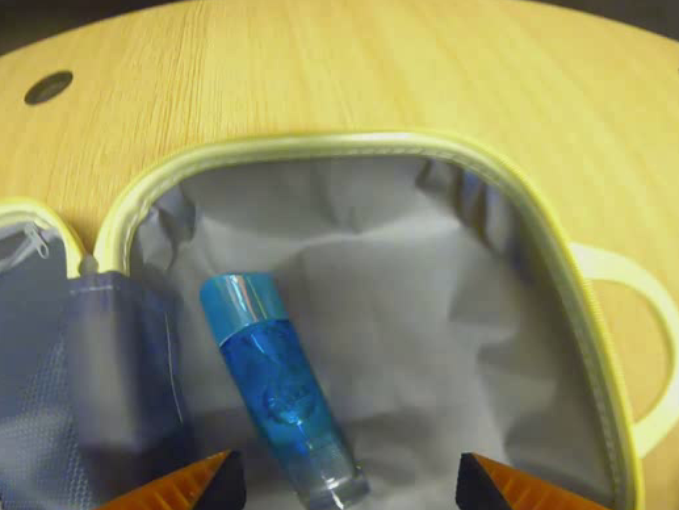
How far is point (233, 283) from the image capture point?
0.686ft

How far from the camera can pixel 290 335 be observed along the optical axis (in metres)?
0.207

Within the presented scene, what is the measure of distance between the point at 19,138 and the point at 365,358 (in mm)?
363

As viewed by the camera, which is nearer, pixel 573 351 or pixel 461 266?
pixel 573 351

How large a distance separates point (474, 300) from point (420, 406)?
75 millimetres

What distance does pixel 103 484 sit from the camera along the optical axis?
0.125 m

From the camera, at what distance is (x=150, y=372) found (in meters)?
0.173

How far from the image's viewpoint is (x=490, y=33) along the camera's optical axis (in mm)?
393

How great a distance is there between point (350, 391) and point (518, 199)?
0.144 m

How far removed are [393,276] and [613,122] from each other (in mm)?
318

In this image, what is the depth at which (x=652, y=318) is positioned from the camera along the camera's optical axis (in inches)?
9.72

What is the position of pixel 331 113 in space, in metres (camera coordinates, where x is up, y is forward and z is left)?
(0.126, 0.312, 0.007)

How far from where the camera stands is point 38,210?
182 millimetres

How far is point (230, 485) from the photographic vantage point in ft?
0.413

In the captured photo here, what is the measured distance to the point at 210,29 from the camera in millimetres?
360

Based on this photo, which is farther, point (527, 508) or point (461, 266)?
point (461, 266)

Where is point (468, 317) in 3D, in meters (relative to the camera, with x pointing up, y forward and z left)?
(-0.040, 0.229, -0.074)

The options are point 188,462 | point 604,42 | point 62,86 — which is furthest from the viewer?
point 604,42

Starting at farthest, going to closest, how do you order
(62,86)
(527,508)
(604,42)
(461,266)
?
(604,42) > (62,86) > (461,266) > (527,508)

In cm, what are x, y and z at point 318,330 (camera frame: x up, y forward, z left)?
(-4.7, 22.6, 1.2)

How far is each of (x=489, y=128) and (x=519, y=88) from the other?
85 mm

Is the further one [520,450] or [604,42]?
[604,42]

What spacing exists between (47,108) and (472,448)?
1.493 feet
